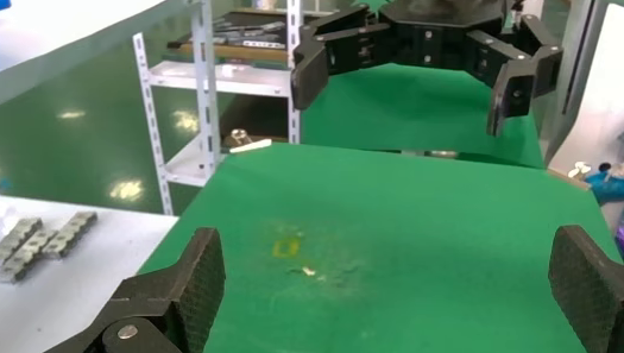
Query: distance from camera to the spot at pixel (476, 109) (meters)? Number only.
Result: 1.48
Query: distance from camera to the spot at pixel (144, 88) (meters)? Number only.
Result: 1.72
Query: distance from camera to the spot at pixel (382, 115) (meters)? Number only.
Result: 1.52
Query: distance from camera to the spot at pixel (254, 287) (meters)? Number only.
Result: 0.61
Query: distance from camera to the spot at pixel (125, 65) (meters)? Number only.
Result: 3.75
